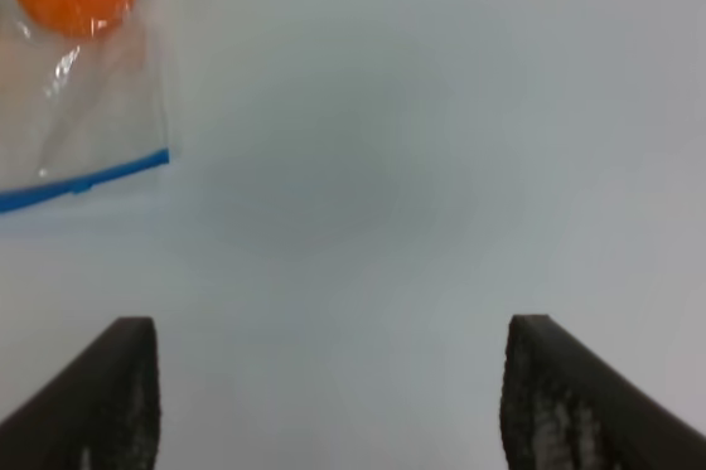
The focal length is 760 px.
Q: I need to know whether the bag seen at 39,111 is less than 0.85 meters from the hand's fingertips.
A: yes
